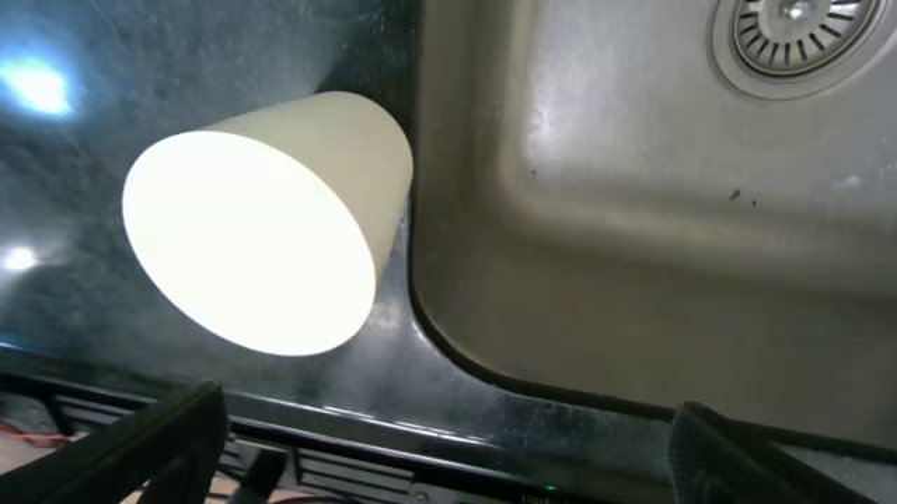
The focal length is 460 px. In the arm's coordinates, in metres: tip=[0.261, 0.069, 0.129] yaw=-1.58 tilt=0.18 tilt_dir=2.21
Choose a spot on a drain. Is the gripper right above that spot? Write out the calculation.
Drain: pixel (792, 32)
Going straight down, the gripper lands at: (512, 80)
Error right in the image ≈ 0.183 m
Error up in the image ≈ 0.037 m
Image right, in the arm's axes = (cos(yaw), sin(yaw)) = (cos(-1.58), sin(-1.58)) = (-0.009, -1.000)
Image up, in the arm's axes = (-sin(yaw), cos(yaw)) = (1.000, -0.009)
Move = error right * image right + error up * image up = 0.183 * (-0.009, -1.000) + 0.037 * (1.000, -0.009) = (0.035, -0.183) m
Target = tip + move = (0.261, 0.069) + (0.035, -0.183) = (0.296, -0.114) m
Distance to move = sqrt(0.035^2 + (-0.183)^2) = 0.186 m
Lined up (within 0.02 m)? 0.186 >= 0.02, so no
